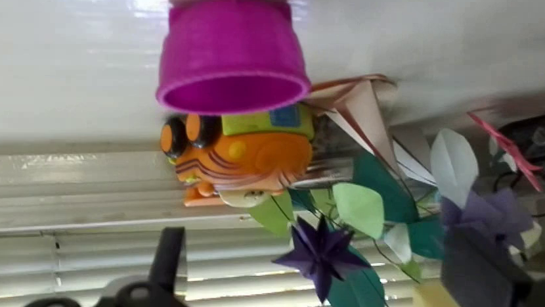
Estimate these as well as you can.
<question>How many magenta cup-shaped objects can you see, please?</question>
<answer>There is one magenta cup-shaped object.</answer>
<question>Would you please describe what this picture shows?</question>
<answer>A magenta cup-shaped object, an orange toy and some folded paper flowers and leaves are near window blinds, with dark gripper parts at the edge of the view.</answer>
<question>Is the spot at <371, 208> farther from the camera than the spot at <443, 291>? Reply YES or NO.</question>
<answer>YES.</answer>
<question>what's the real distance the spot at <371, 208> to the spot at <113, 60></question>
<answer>Approximately 16.2 centimeters.</answer>
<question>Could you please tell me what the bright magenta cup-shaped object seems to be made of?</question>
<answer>It seems to be made of plastic.</answer>
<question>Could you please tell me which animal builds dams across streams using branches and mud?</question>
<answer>Beavers build dams using branches and mud.</answer>
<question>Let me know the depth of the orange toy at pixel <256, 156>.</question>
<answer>Approximately 30.9 centimeters.</answer>
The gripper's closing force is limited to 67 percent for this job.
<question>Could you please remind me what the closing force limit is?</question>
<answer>67 percent</answer>
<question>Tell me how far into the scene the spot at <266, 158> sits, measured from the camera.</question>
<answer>Approximately 31.3 centimeters.</answer>
